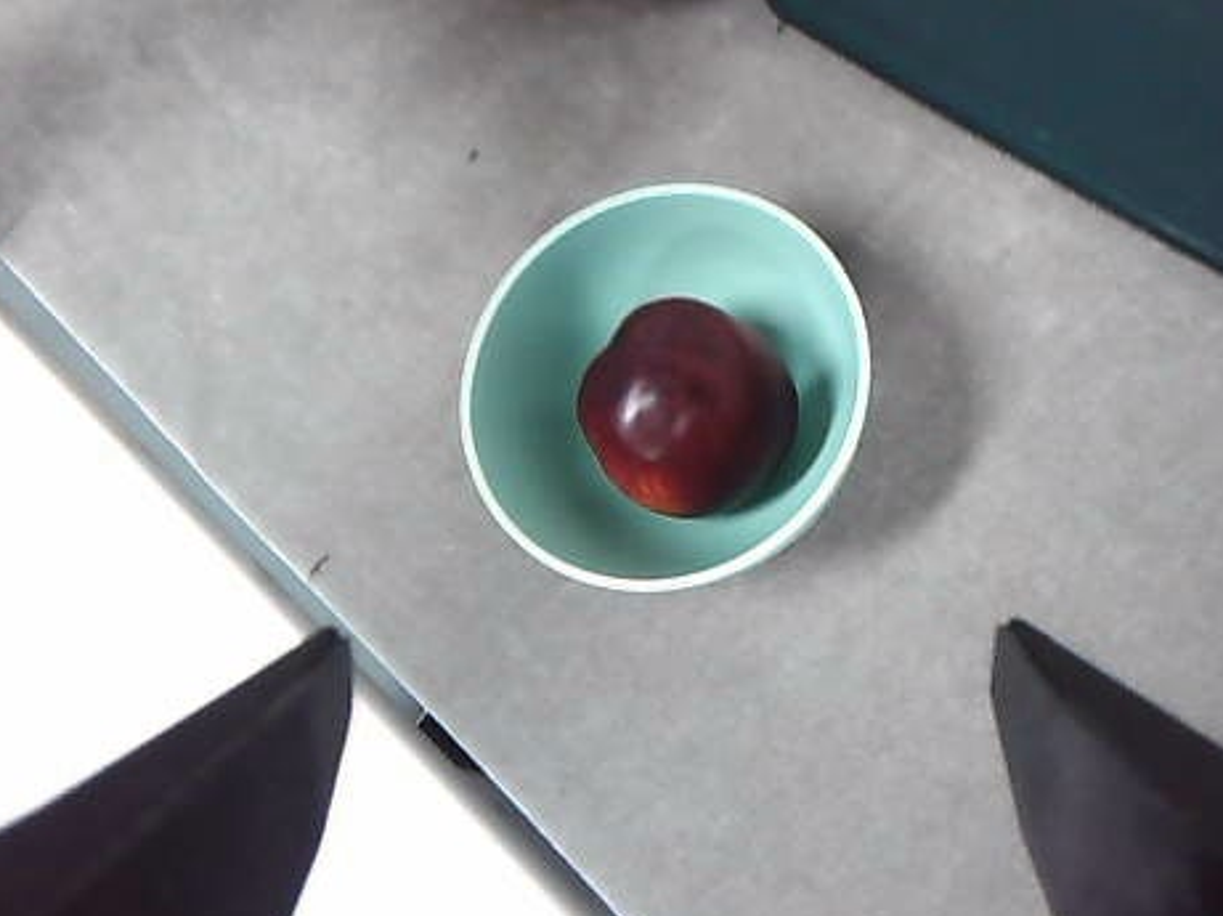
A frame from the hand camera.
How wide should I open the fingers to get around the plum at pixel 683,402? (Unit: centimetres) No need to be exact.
It's about 6cm across.
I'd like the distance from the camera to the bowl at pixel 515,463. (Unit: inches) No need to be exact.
Looks like 14in.
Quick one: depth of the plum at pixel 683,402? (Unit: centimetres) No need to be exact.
Roughly 32cm from the viewpoint.
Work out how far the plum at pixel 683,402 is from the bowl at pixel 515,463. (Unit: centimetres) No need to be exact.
Estimated: 6cm.
